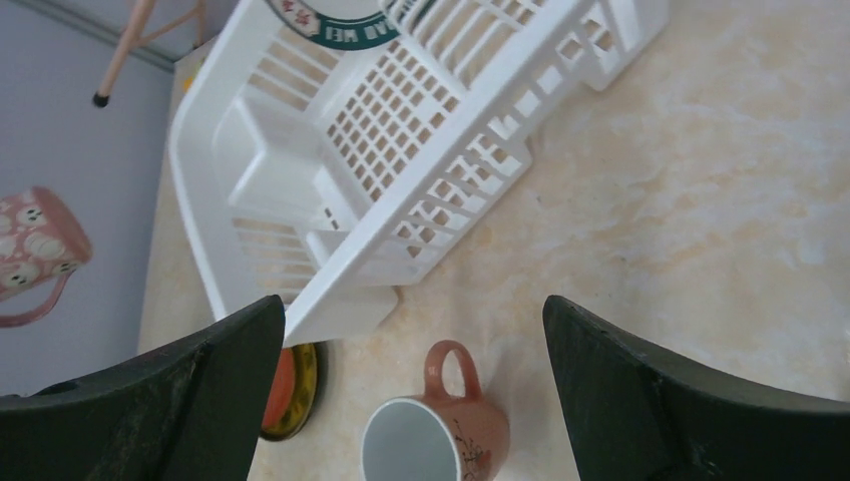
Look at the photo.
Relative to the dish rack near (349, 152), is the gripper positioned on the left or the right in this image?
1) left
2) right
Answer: 2) right
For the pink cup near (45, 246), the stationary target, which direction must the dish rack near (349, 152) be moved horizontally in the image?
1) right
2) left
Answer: 2) left
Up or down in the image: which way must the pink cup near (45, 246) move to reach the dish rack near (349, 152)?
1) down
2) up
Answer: 2) up
